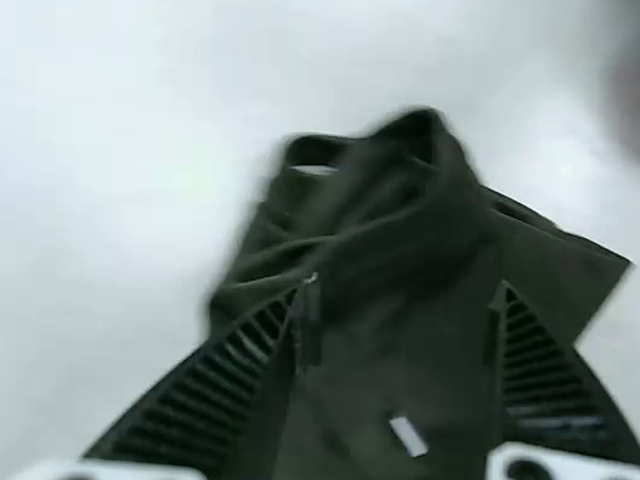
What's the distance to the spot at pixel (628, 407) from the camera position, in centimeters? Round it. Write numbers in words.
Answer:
Twenty-three centimetres
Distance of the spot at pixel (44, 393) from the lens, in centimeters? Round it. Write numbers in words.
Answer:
Twenty-nine centimetres
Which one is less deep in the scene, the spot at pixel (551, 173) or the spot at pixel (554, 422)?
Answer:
The spot at pixel (554, 422)
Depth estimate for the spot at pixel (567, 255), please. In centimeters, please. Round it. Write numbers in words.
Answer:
Twenty-one centimetres
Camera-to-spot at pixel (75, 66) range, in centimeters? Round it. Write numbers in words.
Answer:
Twenty-six centimetres
